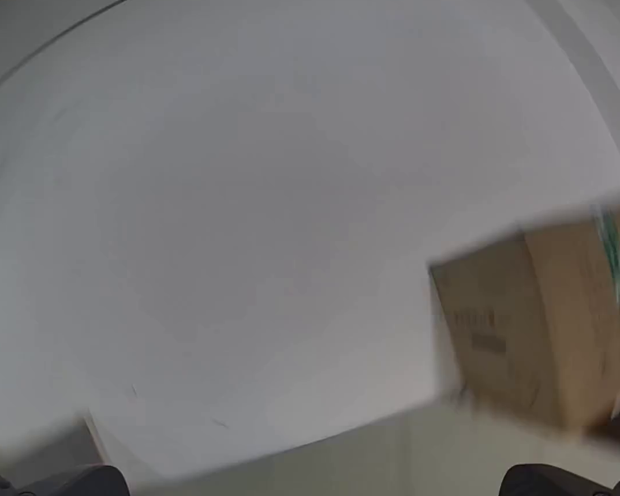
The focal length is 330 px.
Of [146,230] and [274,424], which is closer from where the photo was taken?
[274,424]

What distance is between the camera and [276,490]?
760mm

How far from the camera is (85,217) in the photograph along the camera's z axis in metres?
1.301

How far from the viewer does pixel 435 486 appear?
0.544 metres

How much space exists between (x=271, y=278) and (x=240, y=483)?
0.736 m

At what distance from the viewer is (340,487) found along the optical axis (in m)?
0.680

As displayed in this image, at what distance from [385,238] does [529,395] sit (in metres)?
0.724

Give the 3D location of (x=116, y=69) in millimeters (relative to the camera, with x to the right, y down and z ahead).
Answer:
(-1072, -1075, 1514)

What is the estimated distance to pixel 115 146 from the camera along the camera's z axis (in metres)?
1.368

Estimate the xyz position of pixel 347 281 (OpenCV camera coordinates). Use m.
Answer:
(0.134, 0.119, 1.166)

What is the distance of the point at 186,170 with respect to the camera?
130.9 centimetres

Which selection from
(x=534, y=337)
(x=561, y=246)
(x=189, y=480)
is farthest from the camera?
(x=189, y=480)

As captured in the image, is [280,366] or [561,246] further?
[280,366]

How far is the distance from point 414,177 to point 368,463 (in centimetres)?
102.1

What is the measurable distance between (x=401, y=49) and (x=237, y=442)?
1855 millimetres

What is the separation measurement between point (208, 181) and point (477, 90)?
1247 millimetres

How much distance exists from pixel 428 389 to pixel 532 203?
2.898 feet

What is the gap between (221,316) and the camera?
1.170 meters

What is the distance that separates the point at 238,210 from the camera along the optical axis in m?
1.253

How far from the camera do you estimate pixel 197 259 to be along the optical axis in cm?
122.4

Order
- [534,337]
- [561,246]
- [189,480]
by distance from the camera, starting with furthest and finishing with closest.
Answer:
[189,480] → [534,337] → [561,246]

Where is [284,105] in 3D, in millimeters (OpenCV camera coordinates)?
(-108, -619, 1344)

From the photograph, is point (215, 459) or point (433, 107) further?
point (433, 107)
